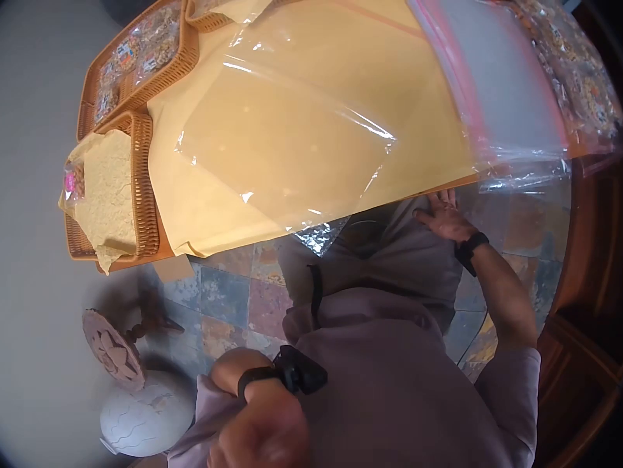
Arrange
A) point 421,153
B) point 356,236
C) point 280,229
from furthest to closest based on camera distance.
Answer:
point 356,236
point 280,229
point 421,153

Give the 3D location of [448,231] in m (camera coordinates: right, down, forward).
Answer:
(0.277, -0.004, 0.425)

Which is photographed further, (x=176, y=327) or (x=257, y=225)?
(x=176, y=327)

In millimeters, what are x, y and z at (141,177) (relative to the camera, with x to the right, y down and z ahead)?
(-255, -84, 288)

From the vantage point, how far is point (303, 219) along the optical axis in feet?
0.912

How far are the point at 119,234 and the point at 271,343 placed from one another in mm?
1001

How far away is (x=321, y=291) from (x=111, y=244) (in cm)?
42.8

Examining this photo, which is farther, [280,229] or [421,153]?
[280,229]

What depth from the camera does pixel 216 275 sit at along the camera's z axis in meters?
1.141

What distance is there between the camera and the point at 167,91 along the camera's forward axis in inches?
11.03

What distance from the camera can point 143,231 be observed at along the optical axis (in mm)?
294

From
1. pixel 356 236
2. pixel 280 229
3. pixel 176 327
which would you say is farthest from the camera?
pixel 176 327

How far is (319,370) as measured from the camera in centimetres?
22.0

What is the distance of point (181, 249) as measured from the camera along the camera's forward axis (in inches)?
12.08

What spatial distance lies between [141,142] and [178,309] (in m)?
1.238

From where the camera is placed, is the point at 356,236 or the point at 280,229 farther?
the point at 356,236

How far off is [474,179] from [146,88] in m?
0.482

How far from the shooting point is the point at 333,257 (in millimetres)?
509

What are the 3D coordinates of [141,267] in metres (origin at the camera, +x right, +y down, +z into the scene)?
(-1.060, 0.223, 1.218)

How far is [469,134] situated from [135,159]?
0.444 meters

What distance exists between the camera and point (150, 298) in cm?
124.7

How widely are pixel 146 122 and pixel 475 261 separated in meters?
0.617

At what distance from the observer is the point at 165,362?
50.91 inches
